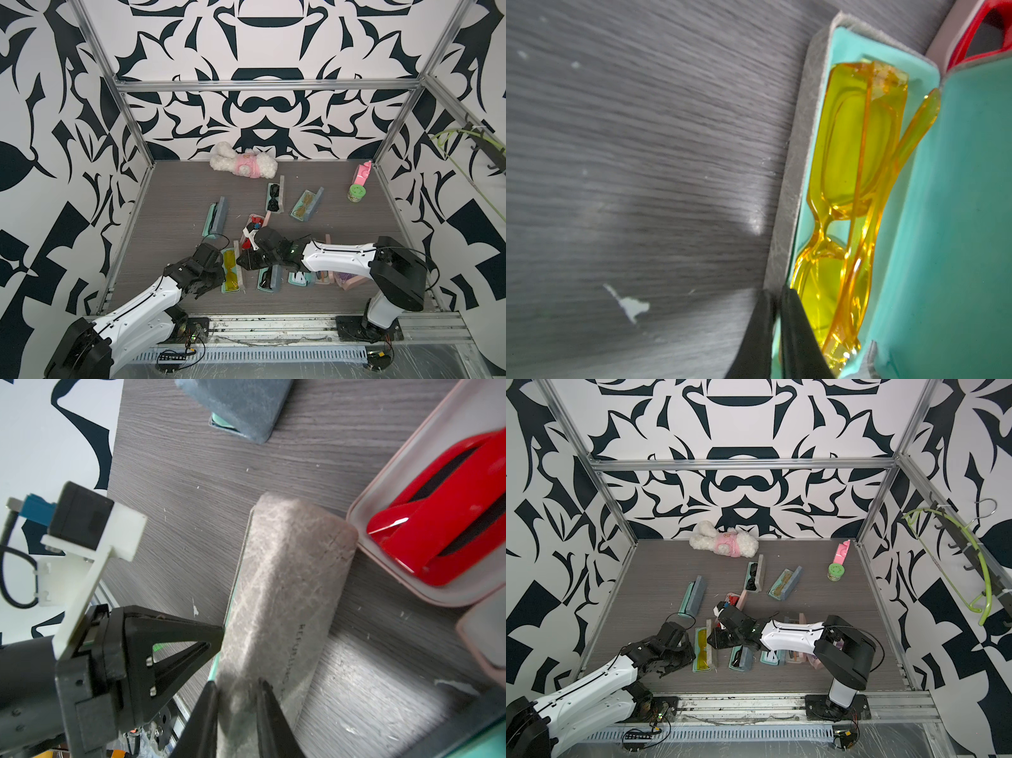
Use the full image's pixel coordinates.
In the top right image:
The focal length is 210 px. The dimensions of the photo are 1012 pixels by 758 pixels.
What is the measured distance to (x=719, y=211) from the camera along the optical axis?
8.8 centimetres

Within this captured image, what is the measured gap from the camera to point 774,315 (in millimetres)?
88

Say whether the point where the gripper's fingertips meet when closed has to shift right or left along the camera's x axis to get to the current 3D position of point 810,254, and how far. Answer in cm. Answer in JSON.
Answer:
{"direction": "right", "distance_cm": 1.8}

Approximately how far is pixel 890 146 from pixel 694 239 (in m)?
0.10

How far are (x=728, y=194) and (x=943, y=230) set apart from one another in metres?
0.11

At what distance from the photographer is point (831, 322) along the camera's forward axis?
4.14 inches

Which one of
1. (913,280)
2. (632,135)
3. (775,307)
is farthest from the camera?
(913,280)

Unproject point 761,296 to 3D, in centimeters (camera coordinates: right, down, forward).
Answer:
(0.1, 4.1, 8.9)

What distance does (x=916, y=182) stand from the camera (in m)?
0.11

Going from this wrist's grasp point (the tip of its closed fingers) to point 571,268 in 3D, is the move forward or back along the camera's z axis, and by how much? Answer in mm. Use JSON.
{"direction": "back", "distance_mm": 21}

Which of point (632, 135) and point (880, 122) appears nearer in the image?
point (632, 135)

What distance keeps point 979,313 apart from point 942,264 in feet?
0.07

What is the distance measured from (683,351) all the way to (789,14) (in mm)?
138

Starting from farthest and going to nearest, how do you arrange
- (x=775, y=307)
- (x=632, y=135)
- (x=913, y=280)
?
(x=913, y=280) > (x=775, y=307) > (x=632, y=135)

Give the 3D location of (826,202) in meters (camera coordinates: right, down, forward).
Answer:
(0.031, 0.005, 0.096)

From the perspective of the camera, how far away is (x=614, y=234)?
3.04 inches

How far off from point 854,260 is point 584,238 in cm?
11.1

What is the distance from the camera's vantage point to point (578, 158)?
0.07m

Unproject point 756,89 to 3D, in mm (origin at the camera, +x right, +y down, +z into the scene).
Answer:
(-1, -36, 80)

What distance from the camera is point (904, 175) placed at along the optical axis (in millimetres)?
105

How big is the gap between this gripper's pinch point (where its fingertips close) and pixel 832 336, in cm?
3.8

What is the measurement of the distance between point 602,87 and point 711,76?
3.2cm

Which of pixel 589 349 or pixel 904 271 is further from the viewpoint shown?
pixel 904 271

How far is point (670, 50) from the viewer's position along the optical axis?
0.224ft

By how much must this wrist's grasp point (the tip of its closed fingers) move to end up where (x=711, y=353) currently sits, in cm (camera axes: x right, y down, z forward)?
(-2.9, 2.5, 0.9)

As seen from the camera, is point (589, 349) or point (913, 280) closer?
point (589, 349)

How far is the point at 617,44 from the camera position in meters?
0.06
